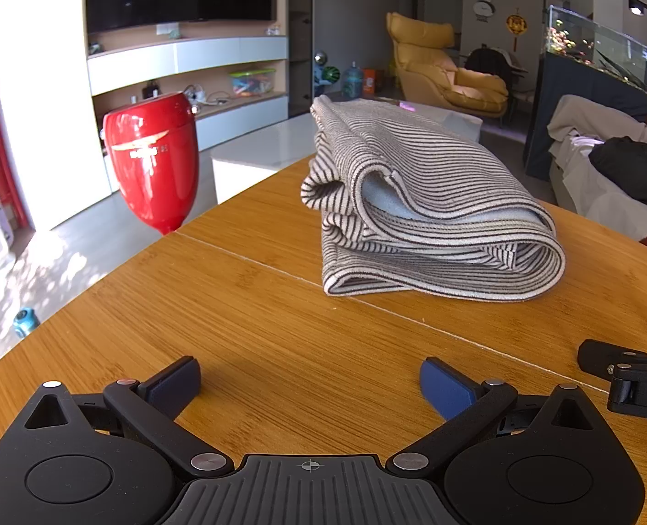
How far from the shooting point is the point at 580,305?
200mm

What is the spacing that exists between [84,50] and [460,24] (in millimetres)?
5769

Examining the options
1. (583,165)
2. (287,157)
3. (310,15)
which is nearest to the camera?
(287,157)

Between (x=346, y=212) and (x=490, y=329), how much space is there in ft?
0.356

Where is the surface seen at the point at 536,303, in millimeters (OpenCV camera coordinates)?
(146, 26, 201)

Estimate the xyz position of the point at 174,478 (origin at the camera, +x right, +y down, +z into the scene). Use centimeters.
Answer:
(-2.9, 4.2, 5.3)

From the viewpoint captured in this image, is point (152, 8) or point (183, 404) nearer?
point (183, 404)

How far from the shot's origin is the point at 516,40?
4.043 m

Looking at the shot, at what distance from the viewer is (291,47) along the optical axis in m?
2.562

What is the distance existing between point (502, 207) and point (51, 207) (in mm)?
1876

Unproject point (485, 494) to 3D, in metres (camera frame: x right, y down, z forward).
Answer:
(0.032, 0.043, 0.049)

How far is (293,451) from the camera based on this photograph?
0.411ft

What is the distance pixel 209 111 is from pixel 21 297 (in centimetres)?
165.8

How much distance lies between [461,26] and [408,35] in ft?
12.159

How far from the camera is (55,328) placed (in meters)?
0.168

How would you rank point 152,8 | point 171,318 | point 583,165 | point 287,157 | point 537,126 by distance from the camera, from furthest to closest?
point 537,126
point 152,8
point 583,165
point 287,157
point 171,318

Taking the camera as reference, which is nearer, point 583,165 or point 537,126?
point 583,165

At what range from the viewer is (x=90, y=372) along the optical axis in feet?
0.480

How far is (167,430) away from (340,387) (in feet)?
0.322

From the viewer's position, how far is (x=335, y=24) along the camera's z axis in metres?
3.043

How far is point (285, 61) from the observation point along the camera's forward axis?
249.0cm

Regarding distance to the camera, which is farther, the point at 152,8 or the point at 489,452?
the point at 152,8

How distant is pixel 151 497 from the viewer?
4.6 centimetres
